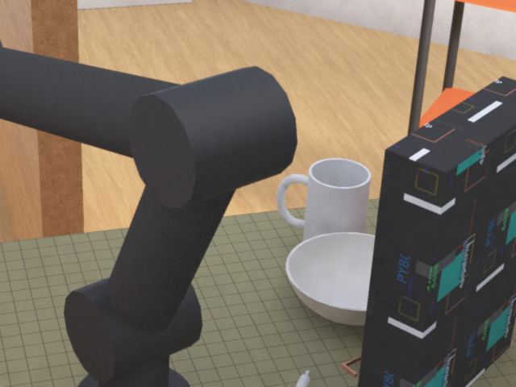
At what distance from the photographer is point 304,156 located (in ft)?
10.46

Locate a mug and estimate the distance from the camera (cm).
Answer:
[330, 200], 129.4 cm

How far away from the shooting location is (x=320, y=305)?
119.2 centimetres

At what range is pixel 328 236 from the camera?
1301 mm

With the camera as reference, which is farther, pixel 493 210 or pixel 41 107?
pixel 493 210

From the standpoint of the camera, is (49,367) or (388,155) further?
(49,367)

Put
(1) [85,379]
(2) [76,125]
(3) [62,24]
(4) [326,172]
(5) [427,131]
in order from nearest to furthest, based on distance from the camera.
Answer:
(2) [76,125] < (5) [427,131] < (1) [85,379] < (4) [326,172] < (3) [62,24]

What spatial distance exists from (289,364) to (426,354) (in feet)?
0.61

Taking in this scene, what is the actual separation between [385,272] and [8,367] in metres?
0.39

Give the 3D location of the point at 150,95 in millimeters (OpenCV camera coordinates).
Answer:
(-74, -67, 808)

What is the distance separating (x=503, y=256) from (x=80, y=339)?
0.40m

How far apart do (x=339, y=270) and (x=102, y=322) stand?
1.305 ft

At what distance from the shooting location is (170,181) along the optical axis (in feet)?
2.69

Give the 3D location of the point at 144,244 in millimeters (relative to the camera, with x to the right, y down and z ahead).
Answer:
(-87, 39, 905)

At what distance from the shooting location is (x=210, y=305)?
1.25m

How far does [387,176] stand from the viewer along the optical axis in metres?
0.97

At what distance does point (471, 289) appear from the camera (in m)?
1.07

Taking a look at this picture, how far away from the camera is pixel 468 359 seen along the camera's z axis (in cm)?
112.5
